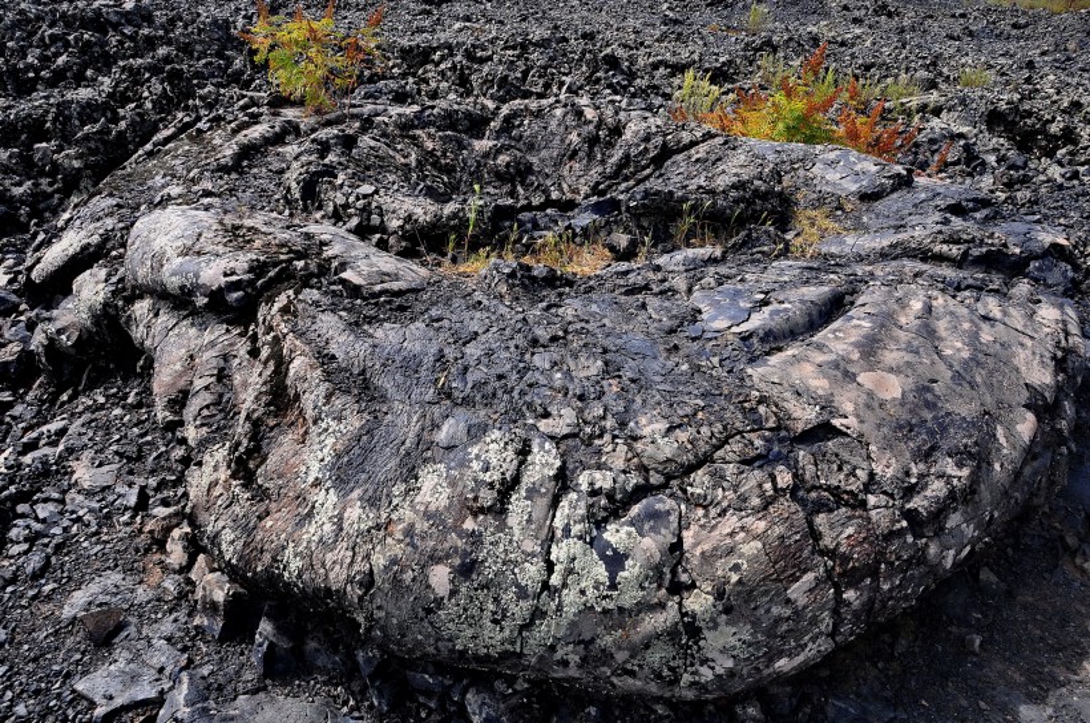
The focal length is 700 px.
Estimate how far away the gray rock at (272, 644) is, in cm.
325.2
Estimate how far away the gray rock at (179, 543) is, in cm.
379.5
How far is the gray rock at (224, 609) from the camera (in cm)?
340.6
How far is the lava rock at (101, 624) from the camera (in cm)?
345.1
